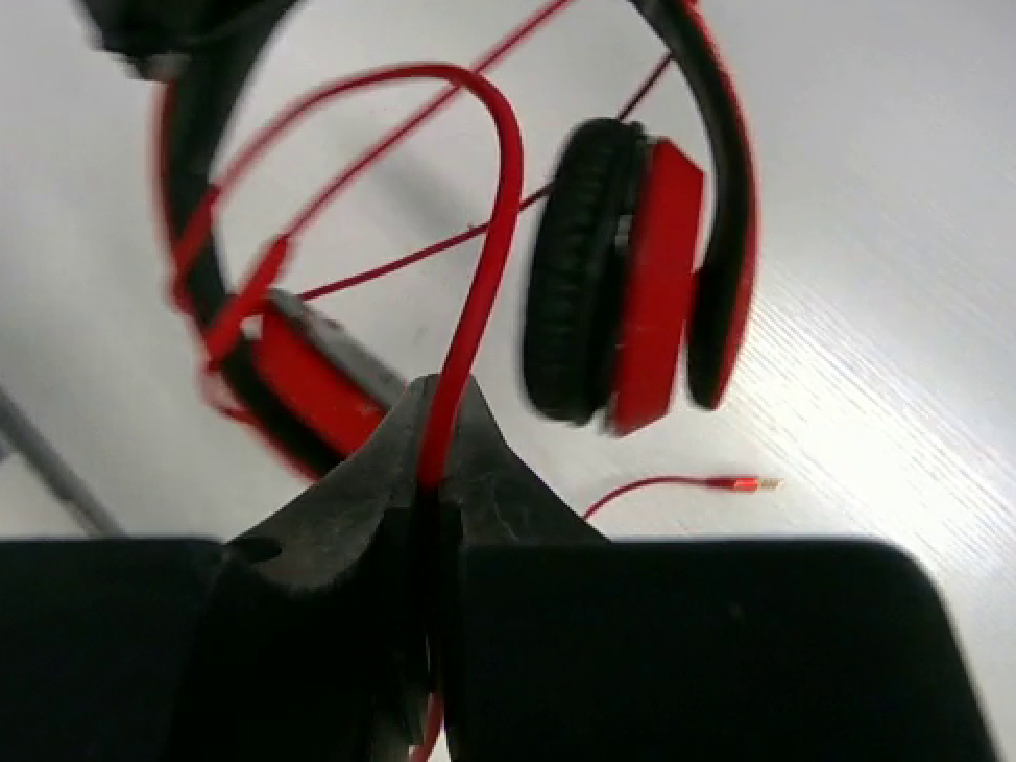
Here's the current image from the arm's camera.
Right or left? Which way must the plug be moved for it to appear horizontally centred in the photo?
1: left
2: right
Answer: 1: left
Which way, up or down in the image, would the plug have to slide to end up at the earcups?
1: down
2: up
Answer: 2: up
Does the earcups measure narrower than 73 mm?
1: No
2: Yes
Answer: 2: Yes
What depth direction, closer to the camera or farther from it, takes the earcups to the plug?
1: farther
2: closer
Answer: 1: farther
